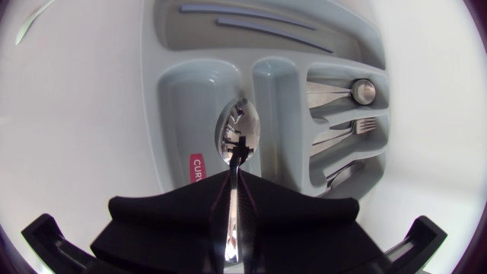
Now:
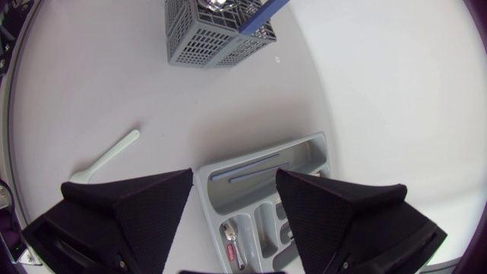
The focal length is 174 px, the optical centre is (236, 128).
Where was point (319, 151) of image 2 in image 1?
[374, 56]
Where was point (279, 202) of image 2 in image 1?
[313, 105]
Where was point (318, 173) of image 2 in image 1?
[372, 89]
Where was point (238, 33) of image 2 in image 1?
out of view
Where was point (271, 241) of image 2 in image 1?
[287, 172]
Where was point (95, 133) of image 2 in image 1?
out of view
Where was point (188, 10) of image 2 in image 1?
out of view
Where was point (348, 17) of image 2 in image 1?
out of view
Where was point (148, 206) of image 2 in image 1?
on the gripper
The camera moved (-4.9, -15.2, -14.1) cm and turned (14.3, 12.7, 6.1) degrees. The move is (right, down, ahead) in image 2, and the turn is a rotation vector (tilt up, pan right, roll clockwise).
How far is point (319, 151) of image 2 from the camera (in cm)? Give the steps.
In image 1: (374, 56)
Lens distortion: too large to triangulate
Estimated depth ≈ 43.5 cm
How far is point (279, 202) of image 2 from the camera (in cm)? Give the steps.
In image 1: (313, 105)
Lens distortion: too large to triangulate
Estimated depth ≈ 36.0 cm
